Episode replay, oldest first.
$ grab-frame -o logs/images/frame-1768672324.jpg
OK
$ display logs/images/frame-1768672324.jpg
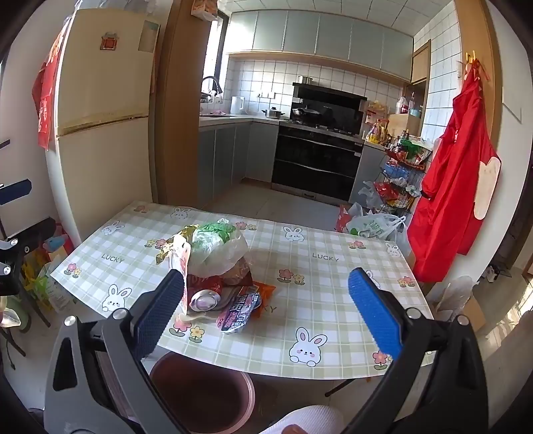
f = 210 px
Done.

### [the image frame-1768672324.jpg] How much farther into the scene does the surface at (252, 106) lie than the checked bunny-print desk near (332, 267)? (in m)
1.93 m

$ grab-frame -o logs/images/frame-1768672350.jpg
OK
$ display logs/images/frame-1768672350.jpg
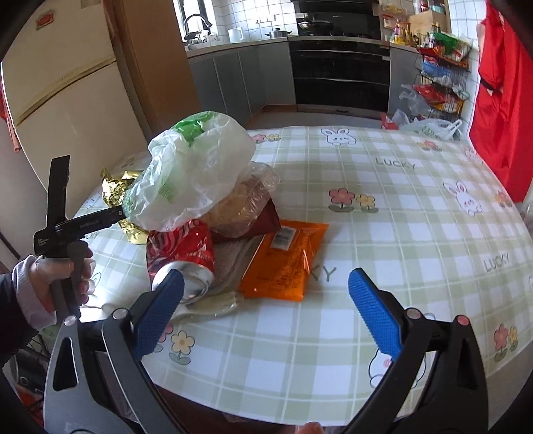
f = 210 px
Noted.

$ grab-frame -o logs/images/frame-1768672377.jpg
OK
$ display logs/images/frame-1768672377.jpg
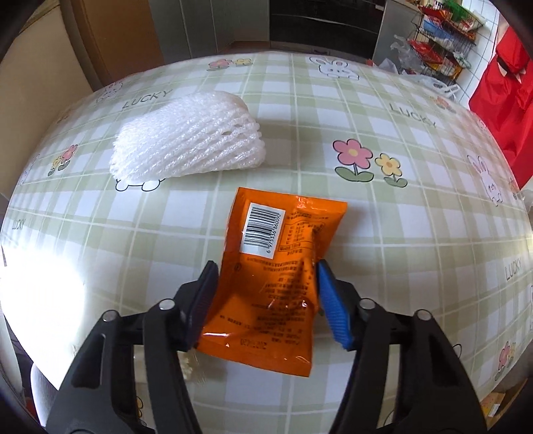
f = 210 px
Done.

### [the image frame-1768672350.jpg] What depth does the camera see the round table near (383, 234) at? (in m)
0.25 m

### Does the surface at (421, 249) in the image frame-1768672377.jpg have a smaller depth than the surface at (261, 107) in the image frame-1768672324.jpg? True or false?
true

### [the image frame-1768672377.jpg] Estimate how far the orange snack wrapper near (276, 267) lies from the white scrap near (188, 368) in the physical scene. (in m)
0.09 m

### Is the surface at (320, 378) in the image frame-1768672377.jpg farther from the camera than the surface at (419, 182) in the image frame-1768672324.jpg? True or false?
false

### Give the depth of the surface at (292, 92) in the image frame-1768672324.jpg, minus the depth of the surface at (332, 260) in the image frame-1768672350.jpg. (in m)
2.09 m

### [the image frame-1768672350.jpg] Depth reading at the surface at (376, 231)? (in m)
0.25 m

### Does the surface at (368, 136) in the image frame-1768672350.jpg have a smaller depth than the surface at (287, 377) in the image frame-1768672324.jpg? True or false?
false

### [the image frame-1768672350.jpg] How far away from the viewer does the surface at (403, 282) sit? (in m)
0.19 m

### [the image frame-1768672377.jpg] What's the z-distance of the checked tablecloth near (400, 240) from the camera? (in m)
0.14 m

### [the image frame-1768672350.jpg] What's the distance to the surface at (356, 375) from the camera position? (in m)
0.14 m

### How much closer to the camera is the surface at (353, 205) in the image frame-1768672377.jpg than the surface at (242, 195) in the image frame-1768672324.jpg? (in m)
1.96 m

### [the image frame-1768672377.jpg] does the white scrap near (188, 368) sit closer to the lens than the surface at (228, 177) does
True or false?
true

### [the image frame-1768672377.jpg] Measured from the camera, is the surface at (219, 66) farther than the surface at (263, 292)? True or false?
true

